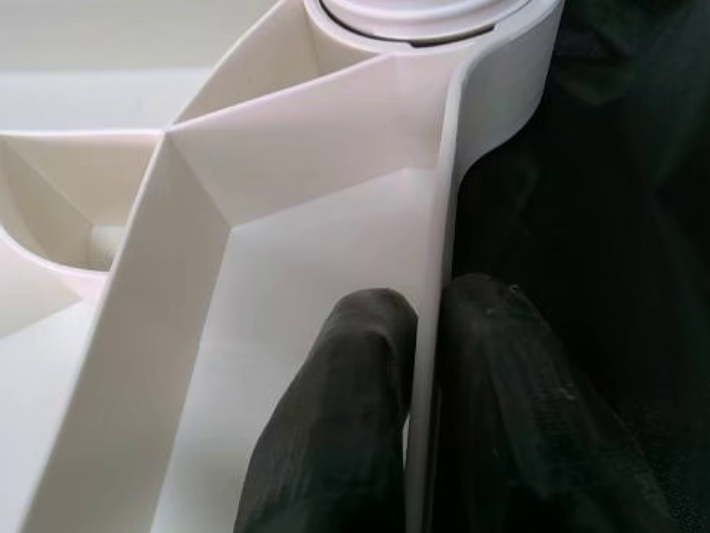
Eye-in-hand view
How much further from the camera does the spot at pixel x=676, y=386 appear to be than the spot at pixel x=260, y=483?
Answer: 42 millimeters
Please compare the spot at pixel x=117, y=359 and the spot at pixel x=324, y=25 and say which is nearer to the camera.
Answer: the spot at pixel x=117, y=359
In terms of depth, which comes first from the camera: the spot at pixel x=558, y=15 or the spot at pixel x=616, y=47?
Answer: the spot at pixel x=558, y=15
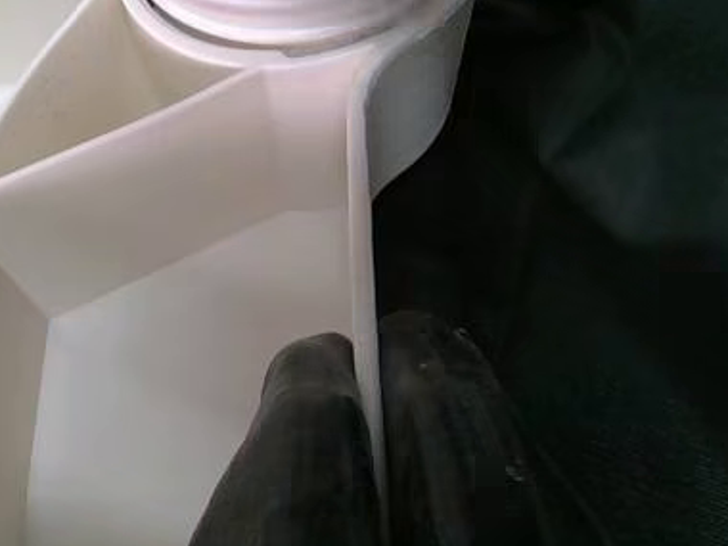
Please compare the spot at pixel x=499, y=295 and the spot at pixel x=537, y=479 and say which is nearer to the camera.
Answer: the spot at pixel x=537, y=479
